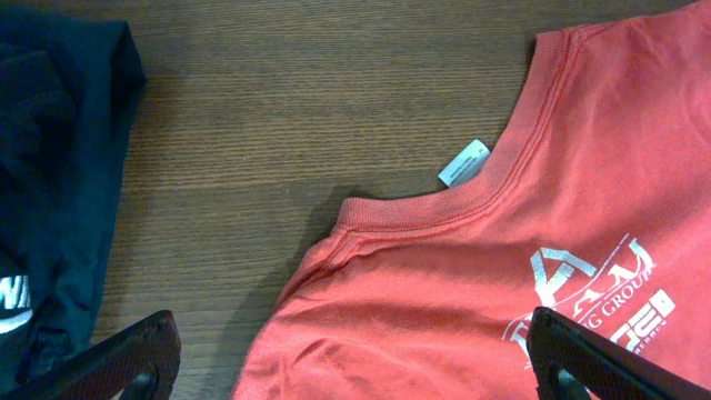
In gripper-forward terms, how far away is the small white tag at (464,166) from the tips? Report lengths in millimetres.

133 millimetres

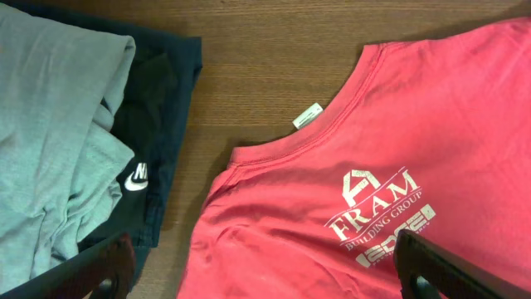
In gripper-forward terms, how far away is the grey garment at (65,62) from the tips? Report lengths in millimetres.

132 millimetres

